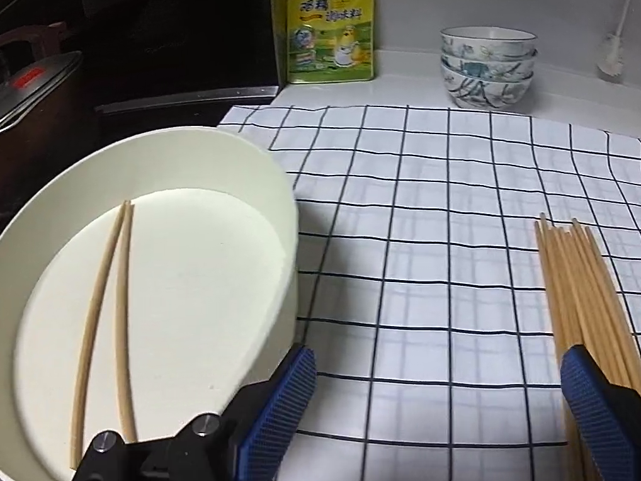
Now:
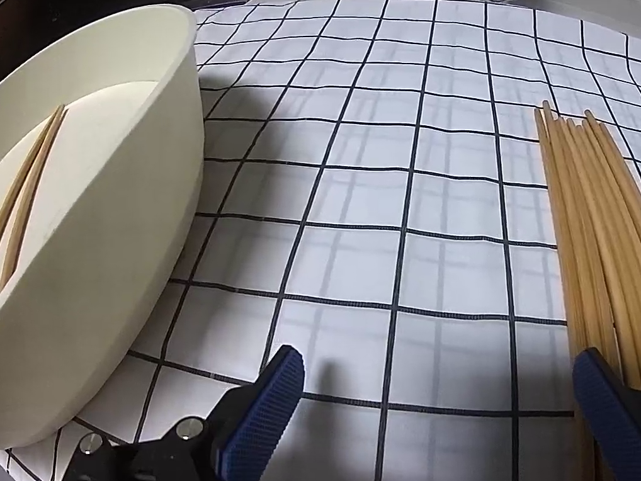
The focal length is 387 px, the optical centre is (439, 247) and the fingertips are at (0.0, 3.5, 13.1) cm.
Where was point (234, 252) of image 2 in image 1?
[330, 348]
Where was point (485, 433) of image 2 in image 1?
[513, 458]
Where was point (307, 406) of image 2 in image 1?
[402, 450]
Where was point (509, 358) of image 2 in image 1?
[525, 411]
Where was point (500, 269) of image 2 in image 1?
[516, 353]
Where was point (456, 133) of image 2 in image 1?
[477, 248]
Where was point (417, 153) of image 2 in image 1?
[451, 268]
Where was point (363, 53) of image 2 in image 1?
[394, 169]
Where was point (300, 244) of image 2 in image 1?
[379, 342]
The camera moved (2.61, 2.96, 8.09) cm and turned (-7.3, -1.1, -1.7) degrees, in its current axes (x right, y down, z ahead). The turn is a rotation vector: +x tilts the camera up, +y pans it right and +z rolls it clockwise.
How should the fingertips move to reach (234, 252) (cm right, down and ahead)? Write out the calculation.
In image 1: (330, 348)
Lens distortion: too large to triangulate
Estimated depth ≈ 15.5 cm
Right of the camera ≈ -9.1 cm
Down from the camera ≈ 0.2 cm
Offset = (right, down, depth) − fingertips = (-9.1, 0.2, 15.5) − (0.0, 3.5, 13.1) = (-9.1, -3.3, 2.4) cm
Between the fingers? no
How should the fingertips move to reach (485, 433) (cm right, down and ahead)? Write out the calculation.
In image 1: (513, 458)
Lens distortion: too large to triangulate
Estimated depth ≈ 12.3 cm
Right of the camera ≈ 1.6 cm
Down from the camera ≈ 6.5 cm
Offset = (right, down, depth) − fingertips = (1.6, 6.5, 12.3) − (0.0, 3.5, 13.1) = (1.6, 3.0, -0.8) cm
Between the fingers? no
